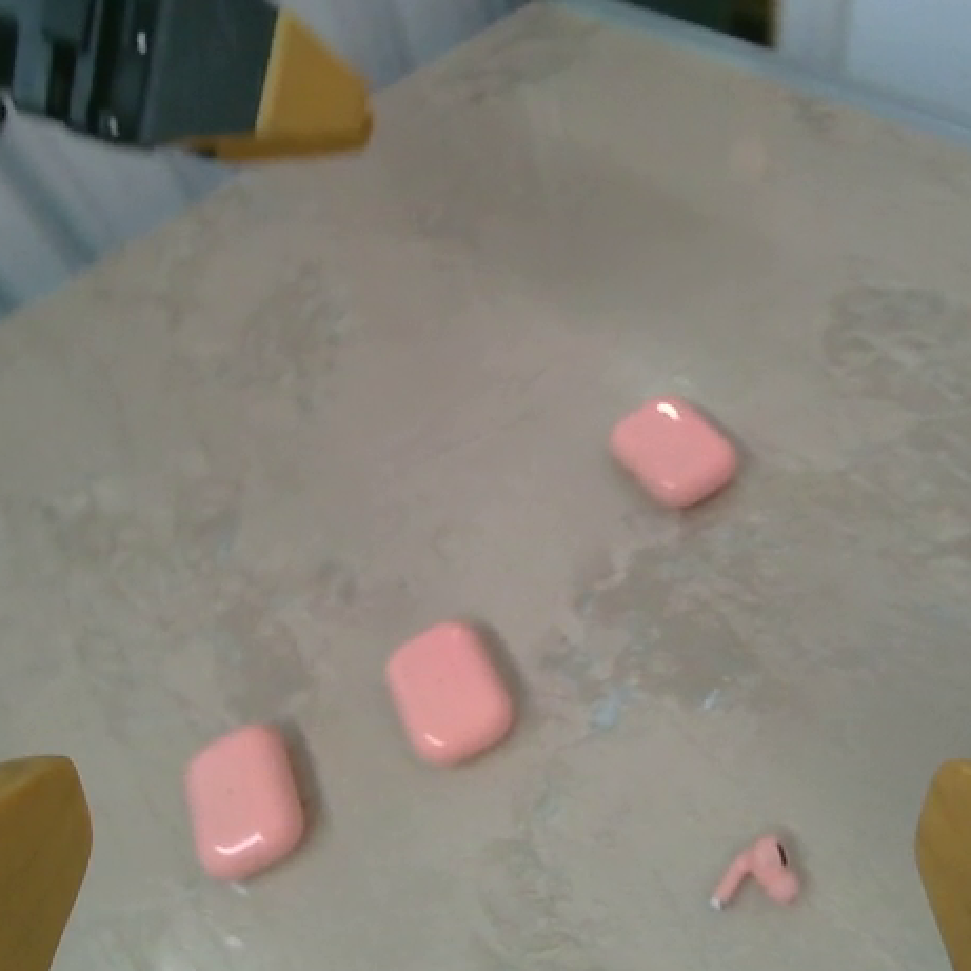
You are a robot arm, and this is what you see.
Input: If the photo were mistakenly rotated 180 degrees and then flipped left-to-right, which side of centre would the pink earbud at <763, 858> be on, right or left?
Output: right
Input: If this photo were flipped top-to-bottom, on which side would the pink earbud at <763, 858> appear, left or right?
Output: right
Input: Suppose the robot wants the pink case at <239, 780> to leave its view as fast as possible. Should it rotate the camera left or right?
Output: right
